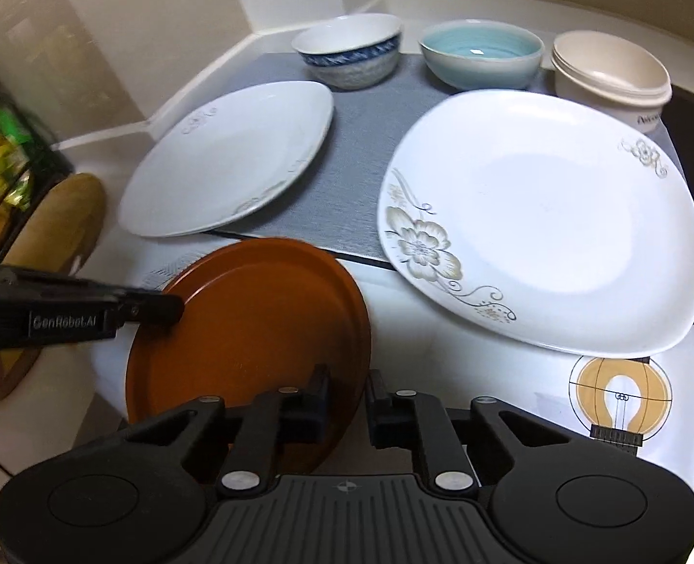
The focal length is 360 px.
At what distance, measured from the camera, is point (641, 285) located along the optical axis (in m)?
0.161

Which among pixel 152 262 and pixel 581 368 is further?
pixel 152 262

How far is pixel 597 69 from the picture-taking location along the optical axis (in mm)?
267

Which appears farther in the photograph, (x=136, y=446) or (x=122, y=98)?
(x=122, y=98)

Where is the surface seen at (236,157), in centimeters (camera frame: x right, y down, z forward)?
(-10.6, -12.0, 32.5)

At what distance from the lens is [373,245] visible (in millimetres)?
233

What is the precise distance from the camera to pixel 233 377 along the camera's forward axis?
0.175m

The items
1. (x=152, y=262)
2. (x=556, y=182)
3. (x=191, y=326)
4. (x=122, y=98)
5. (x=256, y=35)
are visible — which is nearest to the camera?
(x=191, y=326)

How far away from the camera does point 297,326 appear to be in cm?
18.1

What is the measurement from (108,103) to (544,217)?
1.516 ft

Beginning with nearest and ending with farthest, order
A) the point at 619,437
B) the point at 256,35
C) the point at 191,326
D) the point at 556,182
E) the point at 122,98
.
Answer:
the point at 619,437
the point at 191,326
the point at 556,182
the point at 122,98
the point at 256,35

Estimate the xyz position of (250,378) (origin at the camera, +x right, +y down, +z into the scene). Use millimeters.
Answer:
(-48, 48, 172)

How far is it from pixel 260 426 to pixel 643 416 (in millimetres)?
188

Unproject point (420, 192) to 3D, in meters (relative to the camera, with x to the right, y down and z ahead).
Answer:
(0.047, -0.057, 0.225)

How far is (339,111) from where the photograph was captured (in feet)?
1.094

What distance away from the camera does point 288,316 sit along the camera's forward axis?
0.607ft

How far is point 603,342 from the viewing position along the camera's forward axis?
142 mm

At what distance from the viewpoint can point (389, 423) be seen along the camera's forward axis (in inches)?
3.67

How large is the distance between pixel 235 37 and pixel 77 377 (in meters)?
0.463

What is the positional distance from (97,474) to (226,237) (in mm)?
232

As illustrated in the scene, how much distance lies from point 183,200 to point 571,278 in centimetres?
31.6

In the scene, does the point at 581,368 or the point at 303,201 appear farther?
the point at 303,201

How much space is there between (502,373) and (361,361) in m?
0.076
